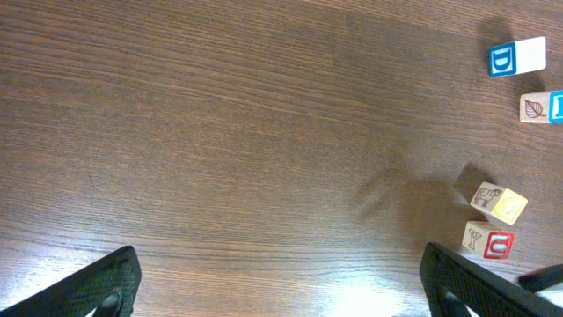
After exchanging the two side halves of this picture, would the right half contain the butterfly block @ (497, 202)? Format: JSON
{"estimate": "no"}

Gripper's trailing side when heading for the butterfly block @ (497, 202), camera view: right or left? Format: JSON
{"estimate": "left"}

